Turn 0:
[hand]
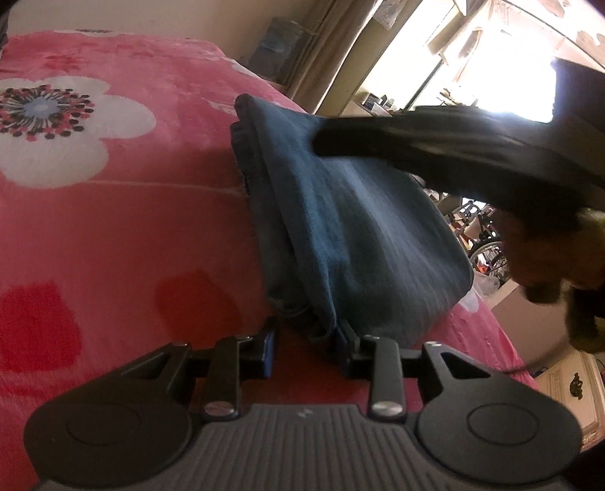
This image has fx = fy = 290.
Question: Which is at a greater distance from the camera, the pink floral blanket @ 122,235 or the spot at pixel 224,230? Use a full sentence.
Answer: Out of the pink floral blanket @ 122,235 and the spot at pixel 224,230, the one further from the camera is the spot at pixel 224,230.

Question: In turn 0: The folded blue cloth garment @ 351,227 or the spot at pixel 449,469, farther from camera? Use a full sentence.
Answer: Looking at the folded blue cloth garment @ 351,227 and the spot at pixel 449,469, the one further back is the folded blue cloth garment @ 351,227.

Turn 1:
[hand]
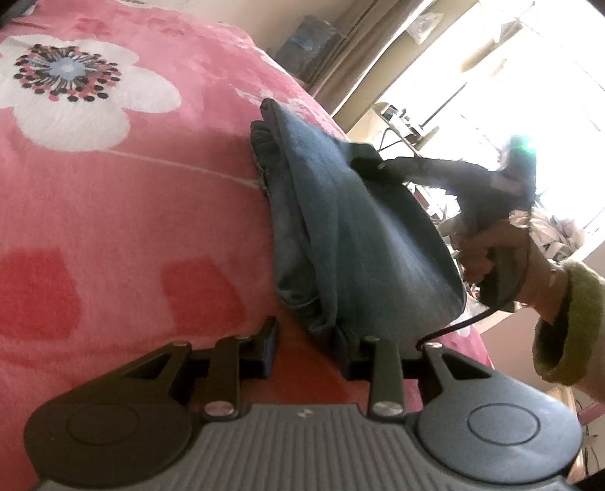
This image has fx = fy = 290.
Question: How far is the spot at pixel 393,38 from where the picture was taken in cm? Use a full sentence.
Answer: From the viewpoint of this photo, the spot at pixel 393,38 is 123.2 centimeters away.

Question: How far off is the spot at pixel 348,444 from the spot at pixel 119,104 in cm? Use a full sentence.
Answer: Taking depth into account, the spot at pixel 119,104 and the spot at pixel 348,444 are 25.7 centimeters apart.

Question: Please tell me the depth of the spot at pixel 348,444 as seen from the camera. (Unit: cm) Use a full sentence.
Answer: In this image, the depth of the spot at pixel 348,444 is roughly 4.8 centimeters.

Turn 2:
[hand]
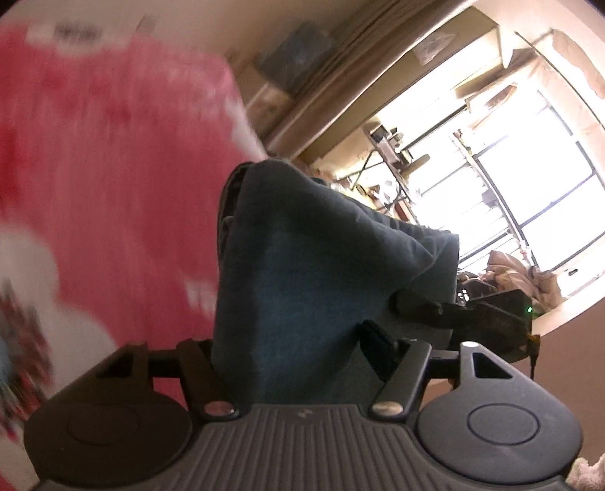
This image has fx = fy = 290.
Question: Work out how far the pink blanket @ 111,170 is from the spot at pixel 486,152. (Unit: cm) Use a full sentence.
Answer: The direct distance between the pink blanket @ 111,170 and the spot at pixel 486,152 works out to 286.1 centimeters.

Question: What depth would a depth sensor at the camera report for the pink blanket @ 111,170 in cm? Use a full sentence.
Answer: Along the camera's viewing axis, the pink blanket @ 111,170 is 25.3 centimeters out.

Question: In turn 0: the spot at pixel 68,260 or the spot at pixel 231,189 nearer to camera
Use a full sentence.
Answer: For the spot at pixel 68,260 versus the spot at pixel 231,189, closer to the camera is the spot at pixel 68,260.

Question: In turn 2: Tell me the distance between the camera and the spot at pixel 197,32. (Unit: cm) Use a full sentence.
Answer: From the look of it, the spot at pixel 197,32 is 108.3 centimeters from the camera.

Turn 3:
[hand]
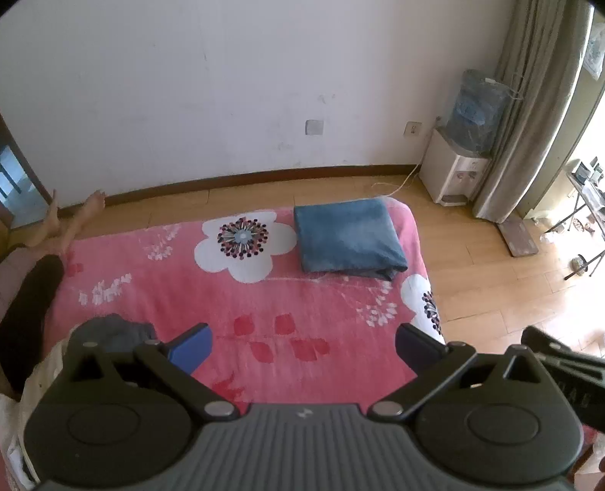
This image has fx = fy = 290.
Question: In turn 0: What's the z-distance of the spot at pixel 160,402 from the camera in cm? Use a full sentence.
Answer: The distance between the camera and the spot at pixel 160,402 comes out to 5.7 centimeters.

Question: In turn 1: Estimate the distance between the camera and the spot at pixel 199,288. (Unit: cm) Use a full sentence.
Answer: From the look of it, the spot at pixel 199,288 is 13.7 centimeters from the camera.

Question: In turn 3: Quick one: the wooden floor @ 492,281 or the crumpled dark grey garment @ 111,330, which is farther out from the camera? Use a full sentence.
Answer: Comparing the crumpled dark grey garment @ 111,330 with the wooden floor @ 492,281, the object at greater depth is the wooden floor.

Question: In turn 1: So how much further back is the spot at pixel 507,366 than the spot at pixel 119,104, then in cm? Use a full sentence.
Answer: The depth of the spot at pixel 507,366 exceeds that of the spot at pixel 119,104 by 81.6 centimeters.

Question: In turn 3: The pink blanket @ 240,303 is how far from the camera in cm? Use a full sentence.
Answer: The distance between the lens and the pink blanket @ 240,303 is 59.2 centimeters.

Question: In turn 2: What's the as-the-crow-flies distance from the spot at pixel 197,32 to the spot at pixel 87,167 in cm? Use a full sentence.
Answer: The straight-line distance between the spot at pixel 197,32 and the spot at pixel 87,167 is 135.1 centimeters.

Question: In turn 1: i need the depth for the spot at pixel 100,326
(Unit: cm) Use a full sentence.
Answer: The photo places the spot at pixel 100,326 at a depth of 9.3 centimeters.

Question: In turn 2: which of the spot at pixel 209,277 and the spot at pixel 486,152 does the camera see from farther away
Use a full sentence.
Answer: Given the spot at pixel 209,277 and the spot at pixel 486,152, the farther one from the lens is the spot at pixel 486,152.

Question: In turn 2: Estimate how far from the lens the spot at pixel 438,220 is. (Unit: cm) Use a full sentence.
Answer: In camera coordinates, the spot at pixel 438,220 has a depth of 260.2 centimeters.

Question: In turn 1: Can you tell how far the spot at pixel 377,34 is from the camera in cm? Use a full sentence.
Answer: From the look of it, the spot at pixel 377,34 is 122.6 centimeters from the camera.

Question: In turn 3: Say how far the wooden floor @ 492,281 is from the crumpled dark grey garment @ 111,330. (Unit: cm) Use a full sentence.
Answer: The distance separating the wooden floor @ 492,281 and the crumpled dark grey garment @ 111,330 is roughly 152.9 centimeters.

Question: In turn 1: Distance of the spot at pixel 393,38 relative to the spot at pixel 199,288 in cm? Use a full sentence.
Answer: Taking depth into account, the spot at pixel 199,288 and the spot at pixel 393,38 are 170.2 centimeters apart.

